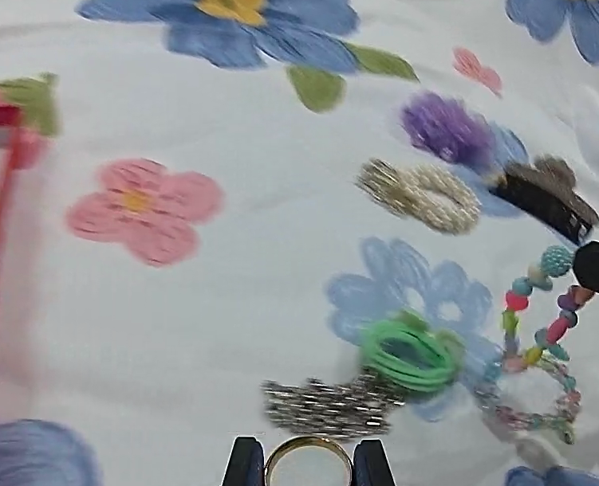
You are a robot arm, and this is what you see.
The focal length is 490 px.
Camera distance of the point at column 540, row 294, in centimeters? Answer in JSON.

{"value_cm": 30.3}

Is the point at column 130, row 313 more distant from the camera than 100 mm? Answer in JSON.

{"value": true}

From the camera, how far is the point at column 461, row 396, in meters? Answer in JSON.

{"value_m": 0.226}

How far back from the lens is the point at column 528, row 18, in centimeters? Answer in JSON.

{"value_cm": 60.5}

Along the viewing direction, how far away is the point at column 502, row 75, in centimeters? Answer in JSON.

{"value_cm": 60.1}

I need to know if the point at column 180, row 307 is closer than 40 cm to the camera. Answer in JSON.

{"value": true}

